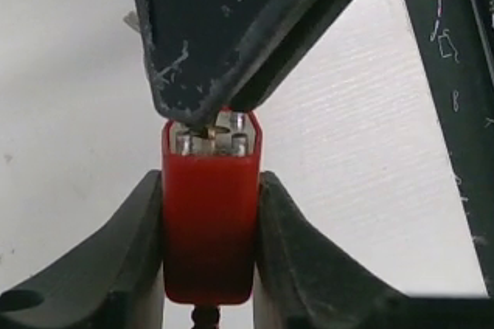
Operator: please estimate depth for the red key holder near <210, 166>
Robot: Around 10.8 cm.
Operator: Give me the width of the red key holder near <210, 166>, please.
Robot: Around 1.7 cm.
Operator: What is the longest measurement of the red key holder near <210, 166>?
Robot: Around 3.3 cm.
